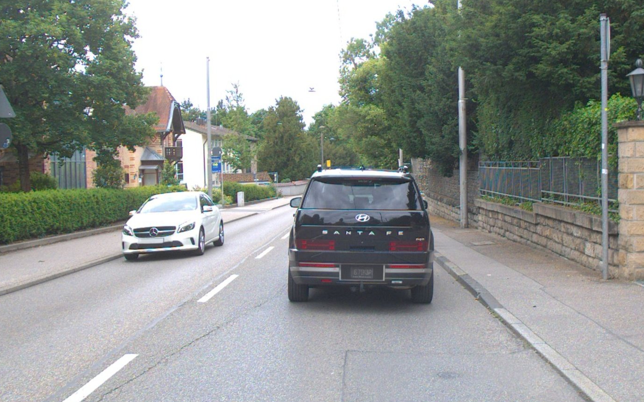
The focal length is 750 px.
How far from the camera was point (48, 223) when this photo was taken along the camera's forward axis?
73.1ft

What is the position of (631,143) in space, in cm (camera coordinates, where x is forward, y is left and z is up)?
(1008, -420, 75)

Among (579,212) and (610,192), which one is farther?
(579,212)

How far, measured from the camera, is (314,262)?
8.84m

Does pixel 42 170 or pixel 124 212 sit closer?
pixel 124 212

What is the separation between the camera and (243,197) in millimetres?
57932

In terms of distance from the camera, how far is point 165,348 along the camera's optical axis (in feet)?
23.2

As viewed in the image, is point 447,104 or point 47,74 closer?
point 447,104

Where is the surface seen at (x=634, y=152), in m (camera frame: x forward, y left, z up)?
(10.11, -4.26, 0.63)

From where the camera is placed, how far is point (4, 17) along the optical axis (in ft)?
86.5

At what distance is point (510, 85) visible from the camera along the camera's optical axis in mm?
13913

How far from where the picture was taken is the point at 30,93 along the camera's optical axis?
26.3 m

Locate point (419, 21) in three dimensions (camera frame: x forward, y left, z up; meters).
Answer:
(28.66, -3.74, 6.57)

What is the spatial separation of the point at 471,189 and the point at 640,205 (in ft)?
47.9

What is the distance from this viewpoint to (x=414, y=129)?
2834 cm

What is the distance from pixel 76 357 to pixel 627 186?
749cm

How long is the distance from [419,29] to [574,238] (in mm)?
17394

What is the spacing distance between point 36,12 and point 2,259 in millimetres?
13253

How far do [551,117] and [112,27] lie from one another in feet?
73.7

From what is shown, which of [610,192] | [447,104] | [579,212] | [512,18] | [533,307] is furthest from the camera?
[447,104]

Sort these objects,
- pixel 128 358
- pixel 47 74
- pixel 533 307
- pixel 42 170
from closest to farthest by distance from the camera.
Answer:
pixel 128 358, pixel 533 307, pixel 47 74, pixel 42 170

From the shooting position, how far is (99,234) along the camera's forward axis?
84.4ft

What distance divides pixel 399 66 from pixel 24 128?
1391 centimetres
